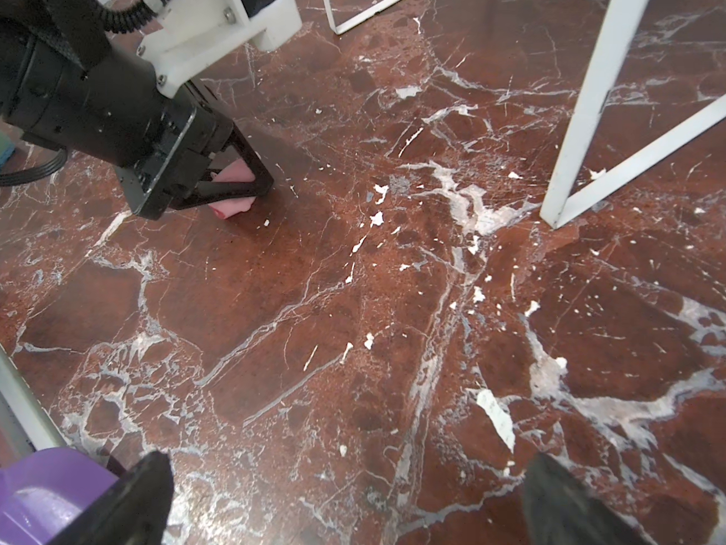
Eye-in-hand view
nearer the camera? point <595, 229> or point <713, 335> Point <713, 335>
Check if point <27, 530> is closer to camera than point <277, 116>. Yes
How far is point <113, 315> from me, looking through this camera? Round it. Approximately 26 cm
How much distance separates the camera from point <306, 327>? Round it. Approximately 23 cm
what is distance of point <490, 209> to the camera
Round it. Approximately 25 cm
